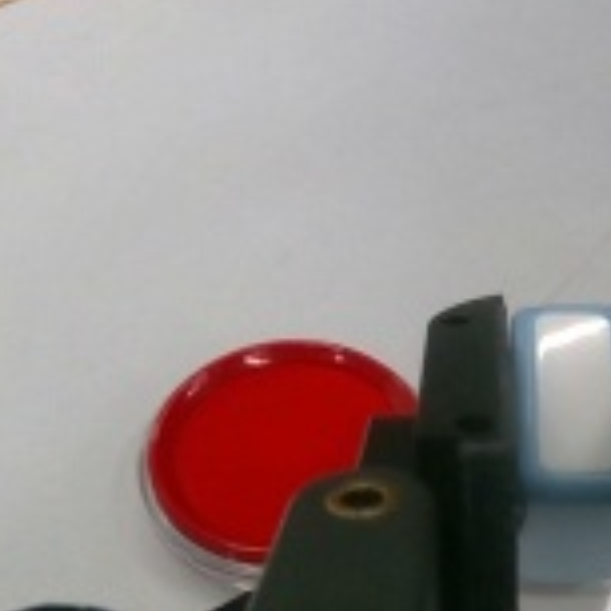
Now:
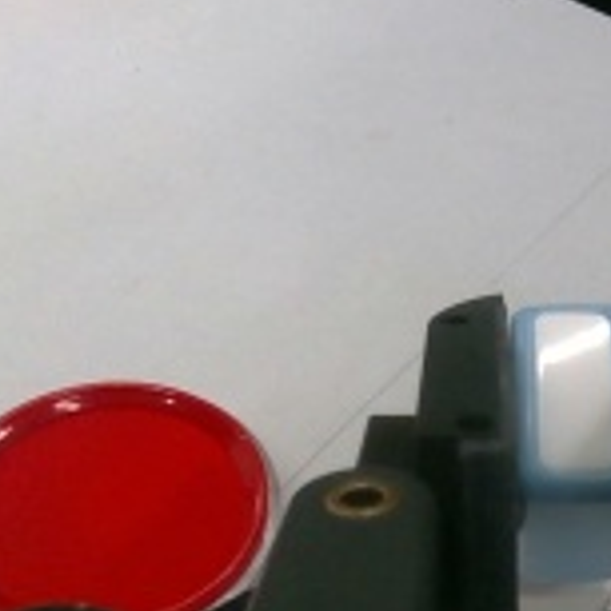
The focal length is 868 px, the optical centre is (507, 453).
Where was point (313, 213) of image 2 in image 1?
[437, 182]
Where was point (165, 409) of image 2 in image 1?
[336, 364]
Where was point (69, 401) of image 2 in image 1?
[254, 357]
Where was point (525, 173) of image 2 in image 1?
out of view
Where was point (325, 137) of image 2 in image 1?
[440, 110]
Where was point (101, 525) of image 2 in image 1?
[288, 463]
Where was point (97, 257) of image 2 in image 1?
[251, 232]
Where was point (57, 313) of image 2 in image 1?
[223, 283]
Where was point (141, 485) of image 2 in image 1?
[318, 428]
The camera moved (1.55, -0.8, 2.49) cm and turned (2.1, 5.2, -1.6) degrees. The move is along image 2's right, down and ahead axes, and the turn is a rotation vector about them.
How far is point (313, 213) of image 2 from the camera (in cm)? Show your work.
In image 1: (437, 182)
Lens distortion: small
Corrected for the turn = (437, 182) rotated by (-2.1, -5.2, 1.6) degrees = (365, 211)
Disparity in x = 365 - 313 = 52 px
Pixels from centre = 365 - 507 = -142 px
Depth = (focal length * move right - pixels from centre * move ahead) / disparity = (868 * 1.55 - (-142) * 2.49) / 52 = (1345.4 - (-353.58)) / 52 = 1698.98 / 52 = 32.7 cm
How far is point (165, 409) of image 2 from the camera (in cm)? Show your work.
In image 1: (336, 364)
Lens distortion: small
Corrected for the turn = (336, 364) rotated by (-2.1, -5.2, 1.6) degrees = (255, 389)
Disparity in x = 255 - 165 = 90 px
Pixels from centre = 255 - 507 = -252 px
Depth = (focal length * move right - pixels from centre * move ahead) / disparity = (868 * 1.55 - (-252) * 2.49) / 90 = (1345.4 - (-627.48)) / 90 = 1972.88 / 90 = 21.9 cm
